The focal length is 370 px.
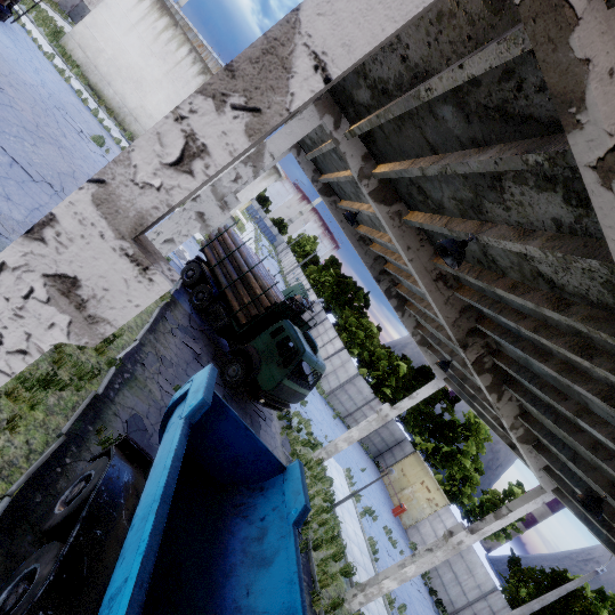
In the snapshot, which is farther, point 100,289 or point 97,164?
point 97,164

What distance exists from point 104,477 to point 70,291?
4.22 metres

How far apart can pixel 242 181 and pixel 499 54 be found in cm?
562

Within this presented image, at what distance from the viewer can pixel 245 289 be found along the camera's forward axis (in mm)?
16127

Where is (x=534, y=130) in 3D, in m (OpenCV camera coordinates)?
(2.17, -1.70, 3.66)

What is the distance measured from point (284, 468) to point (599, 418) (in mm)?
5991

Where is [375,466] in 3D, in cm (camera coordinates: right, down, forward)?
(615, 1447, 3356)

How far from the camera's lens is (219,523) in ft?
20.3

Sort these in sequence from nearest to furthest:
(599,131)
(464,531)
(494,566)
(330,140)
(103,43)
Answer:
(599,131) → (330,140) → (464,531) → (103,43) → (494,566)

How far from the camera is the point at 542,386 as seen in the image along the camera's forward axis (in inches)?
328

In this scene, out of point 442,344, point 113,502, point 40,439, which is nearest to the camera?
point 113,502

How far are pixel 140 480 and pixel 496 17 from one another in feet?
23.6

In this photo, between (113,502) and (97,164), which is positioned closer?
(113,502)

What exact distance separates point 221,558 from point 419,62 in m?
7.42

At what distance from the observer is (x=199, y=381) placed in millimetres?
5894

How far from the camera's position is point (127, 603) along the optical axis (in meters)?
2.80

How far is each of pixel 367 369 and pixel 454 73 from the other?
34370 mm

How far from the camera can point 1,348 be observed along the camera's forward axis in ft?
7.33

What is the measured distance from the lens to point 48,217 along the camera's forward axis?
2.04m

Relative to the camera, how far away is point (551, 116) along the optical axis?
3.37m

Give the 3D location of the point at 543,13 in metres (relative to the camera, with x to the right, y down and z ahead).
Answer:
(1.36, -1.71, 2.22)

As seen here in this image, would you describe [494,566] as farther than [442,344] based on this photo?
Yes

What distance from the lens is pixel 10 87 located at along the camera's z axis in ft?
46.6
